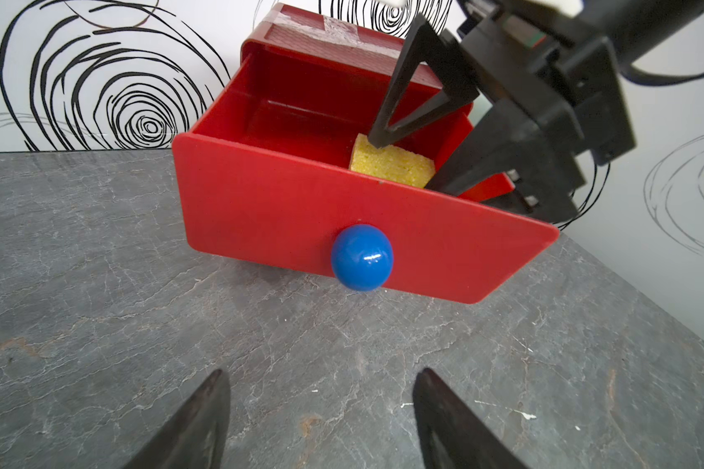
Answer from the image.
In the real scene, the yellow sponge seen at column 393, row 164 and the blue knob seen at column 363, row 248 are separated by 0.12m, point to point.
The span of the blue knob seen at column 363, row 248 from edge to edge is 0.03m.
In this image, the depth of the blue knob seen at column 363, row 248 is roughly 0.13m.
